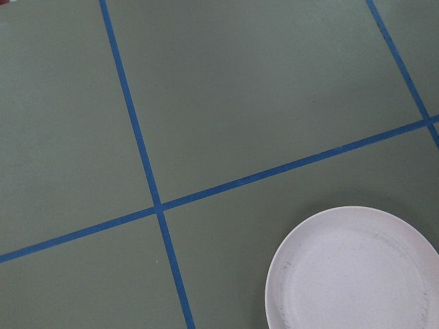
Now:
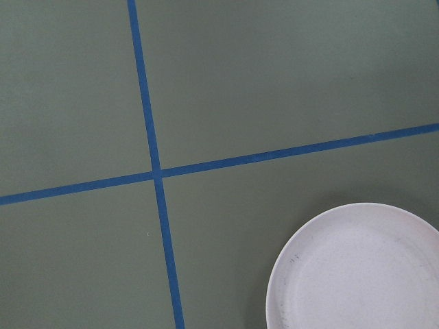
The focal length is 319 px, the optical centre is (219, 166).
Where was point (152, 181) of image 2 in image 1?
[155, 215]
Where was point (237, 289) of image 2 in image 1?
[241, 300]
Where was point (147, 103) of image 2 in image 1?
[142, 149]
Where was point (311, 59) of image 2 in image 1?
[277, 91]
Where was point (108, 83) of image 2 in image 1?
[107, 136]
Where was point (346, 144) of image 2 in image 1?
[317, 159]
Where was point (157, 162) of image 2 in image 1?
[157, 198]
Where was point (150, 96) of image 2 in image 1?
[144, 143]
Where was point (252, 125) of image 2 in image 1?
[234, 154]
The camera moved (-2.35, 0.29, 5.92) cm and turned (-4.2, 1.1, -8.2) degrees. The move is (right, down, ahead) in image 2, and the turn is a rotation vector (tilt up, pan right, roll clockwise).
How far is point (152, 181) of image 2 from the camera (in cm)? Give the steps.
Same point in image 1: (155, 215)
Lens distortion: small
Corrected for the turn = (155, 215) rotated by (4.2, -1.1, 8.2) degrees = (144, 182)
Disparity in x = 144 - 152 = -8 px, too small to triangulate
Estimated depth ≈ 38.1 cm
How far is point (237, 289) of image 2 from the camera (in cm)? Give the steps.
Same point in image 1: (241, 300)
Lens distortion: small
Corrected for the turn = (241, 300) rotated by (4.2, -1.1, 8.2) degrees = (217, 275)
Disparity in x = 217 - 237 = -20 px
Pixels from centre = 217 - 219 = -2 px
Depth = (focal length · move right - pixels from centre · move ahead) / disparity = (319 · (-2.35) - (-2) · 5.92) / (-20) = (-749.65 - (-11.84)) / (-20) = -737.81 / (-20) = 36.9 cm
